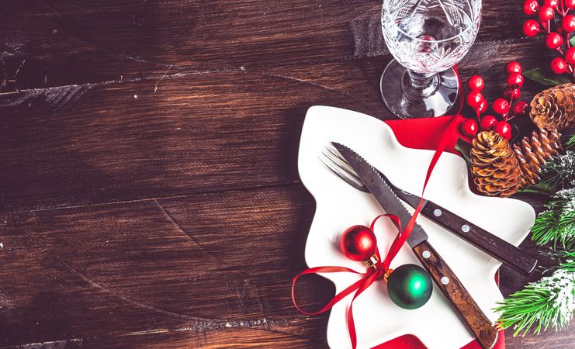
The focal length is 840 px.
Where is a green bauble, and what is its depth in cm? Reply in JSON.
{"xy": [410, 286], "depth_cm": 63.9}
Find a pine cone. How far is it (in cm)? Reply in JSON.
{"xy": [494, 165], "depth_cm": 64.7}
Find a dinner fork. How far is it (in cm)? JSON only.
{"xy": [358, 183], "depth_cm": 69.3}
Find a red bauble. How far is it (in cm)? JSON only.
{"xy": [358, 243], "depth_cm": 65.7}
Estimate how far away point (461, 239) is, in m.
0.68
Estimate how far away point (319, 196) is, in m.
0.69
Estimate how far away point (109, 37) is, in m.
0.74
